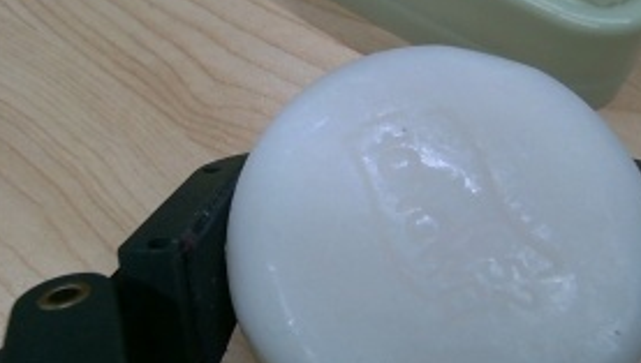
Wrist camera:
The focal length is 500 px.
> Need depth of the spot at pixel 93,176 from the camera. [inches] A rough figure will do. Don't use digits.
six inches
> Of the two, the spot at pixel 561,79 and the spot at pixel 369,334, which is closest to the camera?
the spot at pixel 369,334
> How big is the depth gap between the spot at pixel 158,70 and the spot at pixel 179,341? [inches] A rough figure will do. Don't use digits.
three inches
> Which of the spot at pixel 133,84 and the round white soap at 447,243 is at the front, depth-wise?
the round white soap at 447,243
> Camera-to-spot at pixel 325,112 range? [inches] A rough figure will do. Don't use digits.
three inches
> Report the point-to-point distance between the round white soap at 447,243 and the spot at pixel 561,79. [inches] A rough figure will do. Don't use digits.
three inches
